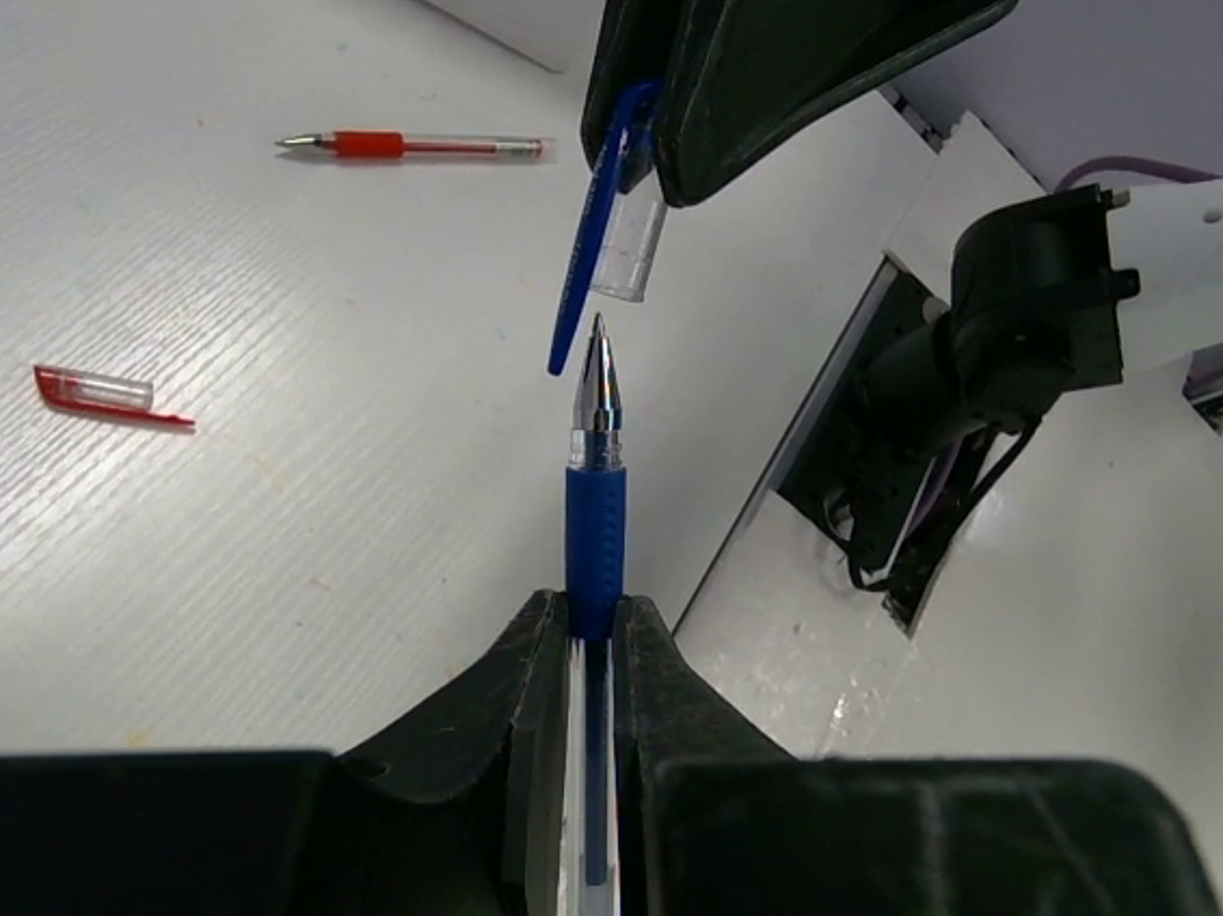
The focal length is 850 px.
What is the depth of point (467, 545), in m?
0.34
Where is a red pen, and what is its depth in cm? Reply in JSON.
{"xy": [344, 143], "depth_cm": 36.1}
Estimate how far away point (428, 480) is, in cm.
34.2
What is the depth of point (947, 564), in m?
0.48
